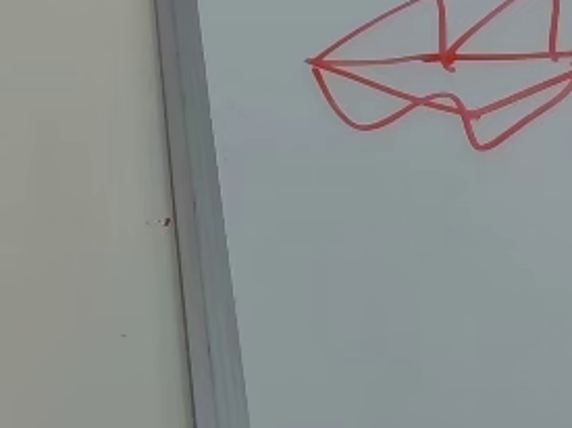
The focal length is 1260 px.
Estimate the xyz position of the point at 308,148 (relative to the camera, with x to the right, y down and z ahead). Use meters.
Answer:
(0.009, -0.026, 0.496)

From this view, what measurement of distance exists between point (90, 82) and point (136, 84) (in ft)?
0.06

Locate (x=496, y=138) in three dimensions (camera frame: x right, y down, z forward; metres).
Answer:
(0.083, -0.030, 0.508)

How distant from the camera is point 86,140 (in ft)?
1.60

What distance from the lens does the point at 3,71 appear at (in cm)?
50.8

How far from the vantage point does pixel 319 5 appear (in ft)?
1.81

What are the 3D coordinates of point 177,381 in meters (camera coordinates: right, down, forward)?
(-0.036, 0.056, 0.420)

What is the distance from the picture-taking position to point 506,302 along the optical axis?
17.86 inches

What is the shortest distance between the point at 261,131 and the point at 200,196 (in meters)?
0.04

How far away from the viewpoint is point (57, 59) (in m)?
0.52

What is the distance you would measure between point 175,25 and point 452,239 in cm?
15.3

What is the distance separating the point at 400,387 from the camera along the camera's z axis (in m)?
0.43

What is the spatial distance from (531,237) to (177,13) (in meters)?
0.18

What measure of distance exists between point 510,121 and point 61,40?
18.6cm

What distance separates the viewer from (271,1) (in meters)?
0.55

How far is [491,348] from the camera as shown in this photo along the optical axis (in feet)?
1.44

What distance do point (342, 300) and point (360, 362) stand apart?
0.088 ft

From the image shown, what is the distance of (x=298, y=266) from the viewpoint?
45.6cm
